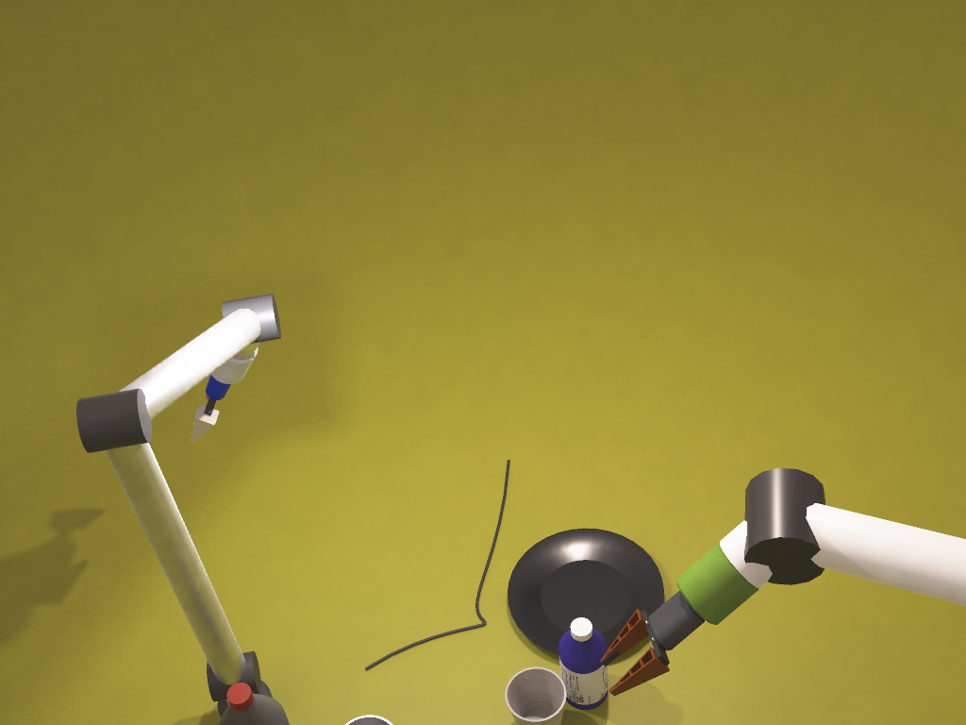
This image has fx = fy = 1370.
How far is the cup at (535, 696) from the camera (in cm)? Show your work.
Actual size: about 8.6 cm
Endpoints: (505, 696), (565, 696)
Size in pixels = 565 - 505 = 60 px
Depth = focal length * actual size / size in pixels = 1370 * 8.6 / 60 = 196.4 cm
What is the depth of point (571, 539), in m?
2.168
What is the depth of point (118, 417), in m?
1.453
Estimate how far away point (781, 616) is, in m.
2.053
